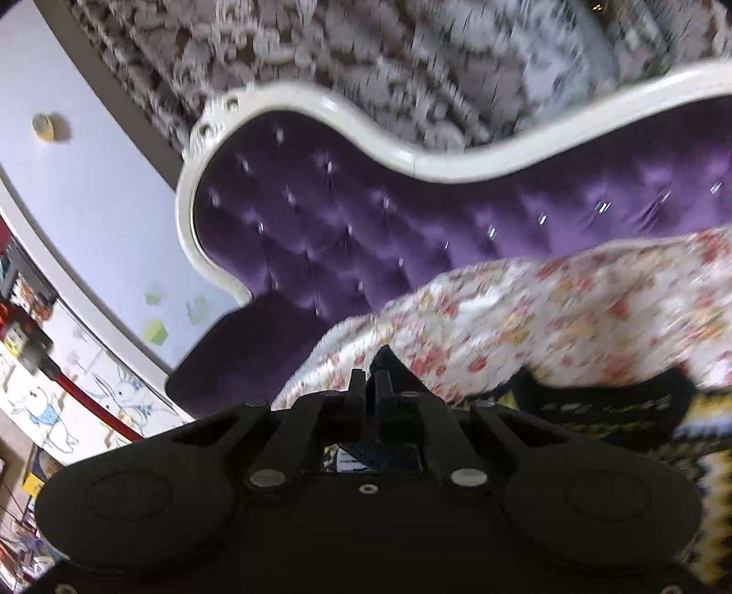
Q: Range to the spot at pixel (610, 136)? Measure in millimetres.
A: 304 millimetres
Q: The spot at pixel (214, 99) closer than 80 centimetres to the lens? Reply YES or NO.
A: YES
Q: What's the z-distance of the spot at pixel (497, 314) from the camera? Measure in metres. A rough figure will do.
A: 0.42 metres
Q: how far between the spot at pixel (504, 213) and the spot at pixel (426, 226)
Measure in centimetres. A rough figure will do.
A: 14 centimetres
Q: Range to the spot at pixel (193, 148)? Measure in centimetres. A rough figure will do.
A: 62 centimetres
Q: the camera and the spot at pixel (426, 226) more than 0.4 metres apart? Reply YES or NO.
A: YES
